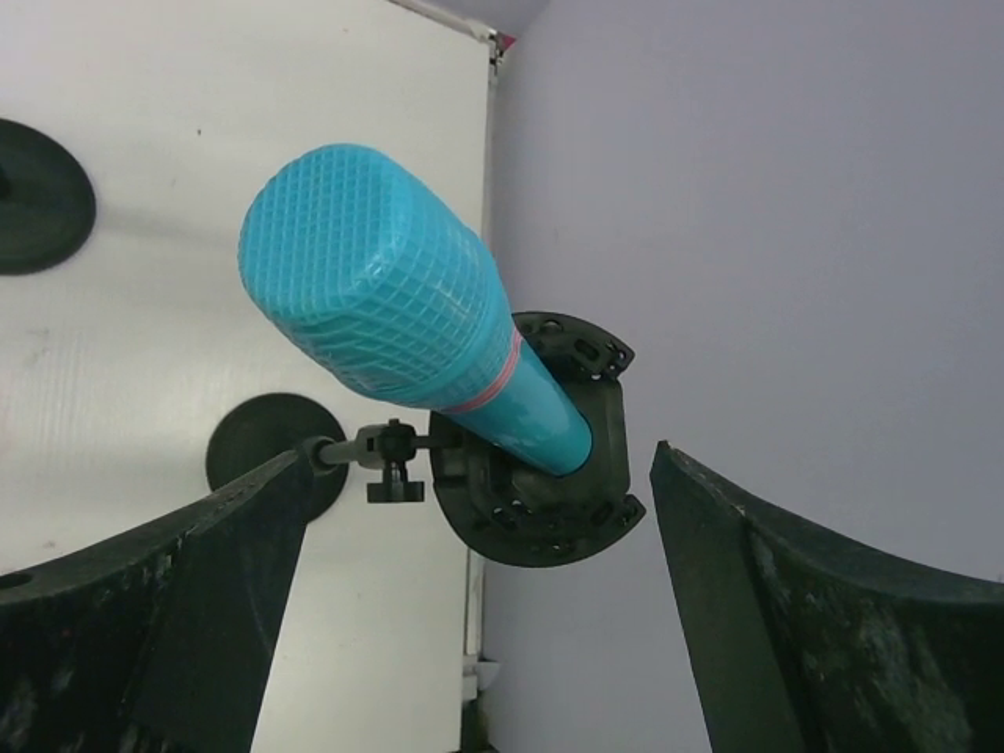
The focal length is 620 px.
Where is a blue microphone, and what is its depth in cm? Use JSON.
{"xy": [356, 262], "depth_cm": 10.4}
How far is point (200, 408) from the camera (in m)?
0.476
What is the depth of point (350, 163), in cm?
11.1
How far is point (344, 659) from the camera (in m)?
0.505
